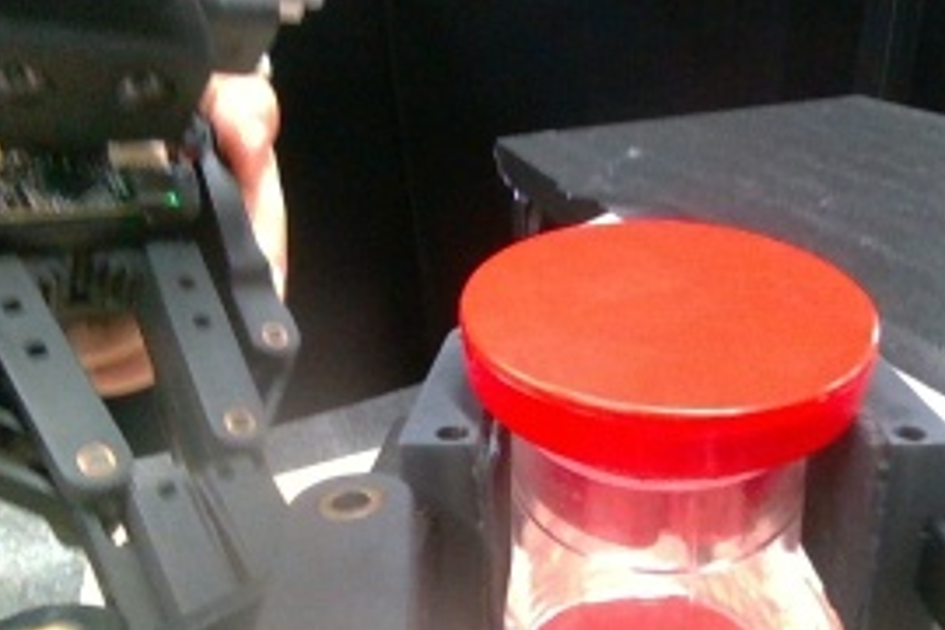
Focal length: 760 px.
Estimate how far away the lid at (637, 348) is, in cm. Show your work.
Real size ~ 4.0 cm
Edges: (467, 348), (876, 348)
Size in pixels = 876 - 467 = 409 px
Depth = focal length * real size / size in pixels = 760 * 4.0 / 409 = 7.4 cm
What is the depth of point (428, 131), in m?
1.200
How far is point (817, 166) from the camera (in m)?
0.281
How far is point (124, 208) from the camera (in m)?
0.147
